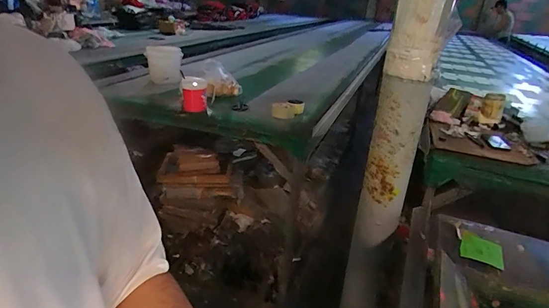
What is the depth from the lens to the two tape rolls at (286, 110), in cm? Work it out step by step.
Edge pixels: (271, 112), (304, 106)
Physical size across the view ≈ 16.0 cm
Apparent size = √((304 − 271)² + (112 − 106)²) = 34 px
Focal length ≈ 350 px
Distance = focal length × physical size ÷ apparent size = 350 × 16.0 ÷ 34 = 164.7 cm
